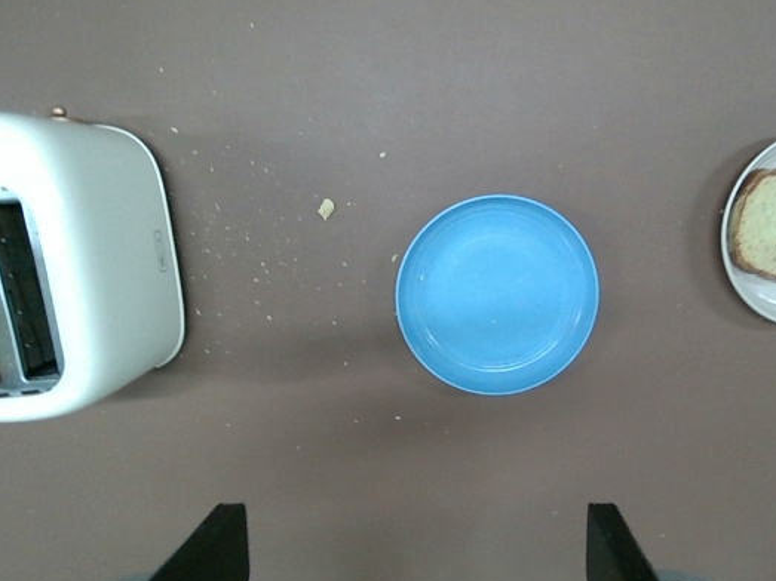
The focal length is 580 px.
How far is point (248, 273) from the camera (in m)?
0.568
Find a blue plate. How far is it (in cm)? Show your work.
Position in the image: (499, 283)
Endpoints: (396, 294), (598, 294)
Apparent size = 598 - 396 = 202 px
True size ≈ 19.9 cm
Distance from the camera = focal length · true size / apparent size = 580 · 19.9 / 202 = 57.1 cm
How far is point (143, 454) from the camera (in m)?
0.597
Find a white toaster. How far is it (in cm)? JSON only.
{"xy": [76, 263], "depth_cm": 40.5}
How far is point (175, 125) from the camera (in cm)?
53.9
